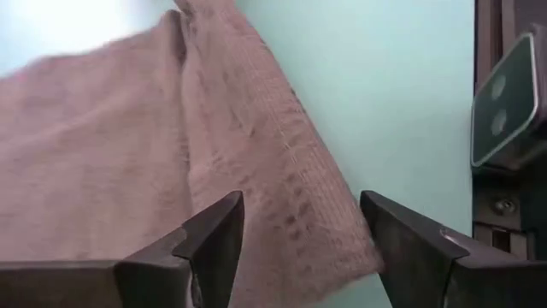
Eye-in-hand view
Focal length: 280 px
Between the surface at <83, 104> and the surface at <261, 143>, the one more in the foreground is the surface at <261, 143>.
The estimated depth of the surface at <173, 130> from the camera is 18.2 cm.
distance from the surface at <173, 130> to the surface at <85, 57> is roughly 13.5 cm
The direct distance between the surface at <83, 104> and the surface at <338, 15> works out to 21.5 cm.
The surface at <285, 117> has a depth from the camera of 12.0 cm.
